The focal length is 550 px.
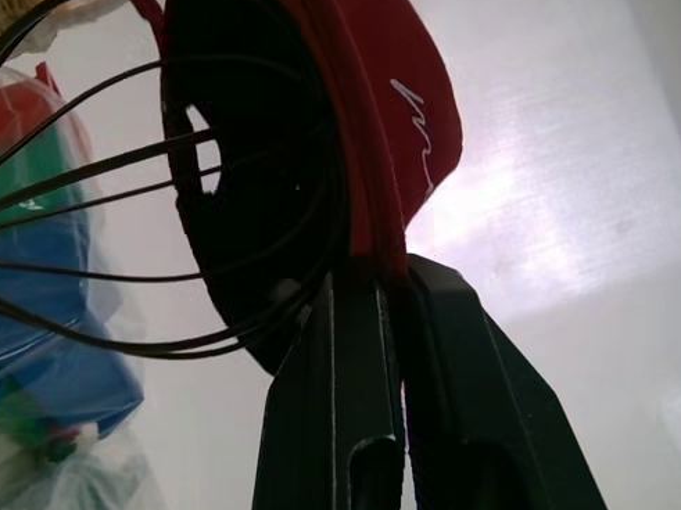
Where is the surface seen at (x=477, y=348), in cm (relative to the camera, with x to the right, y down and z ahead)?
(1.7, 1.2, 7.0)

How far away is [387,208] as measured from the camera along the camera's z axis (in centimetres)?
8.8

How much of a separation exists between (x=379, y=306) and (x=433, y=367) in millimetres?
12

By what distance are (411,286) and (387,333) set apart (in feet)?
0.038

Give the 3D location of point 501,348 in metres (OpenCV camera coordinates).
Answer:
(0.021, 0.012, 0.073)

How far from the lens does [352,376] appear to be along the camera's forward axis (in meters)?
0.067

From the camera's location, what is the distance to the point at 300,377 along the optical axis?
0.229 ft

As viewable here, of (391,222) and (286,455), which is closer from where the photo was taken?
(286,455)

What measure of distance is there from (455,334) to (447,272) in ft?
0.052

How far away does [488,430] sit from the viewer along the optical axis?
0.062 metres

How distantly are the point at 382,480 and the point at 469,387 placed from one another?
1.5 centimetres

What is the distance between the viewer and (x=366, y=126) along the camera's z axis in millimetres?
87

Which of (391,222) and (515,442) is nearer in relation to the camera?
(515,442)

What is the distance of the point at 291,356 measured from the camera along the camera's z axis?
0.243 feet

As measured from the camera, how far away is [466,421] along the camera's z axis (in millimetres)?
63

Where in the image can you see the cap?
[414,110]

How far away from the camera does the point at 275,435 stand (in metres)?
0.065
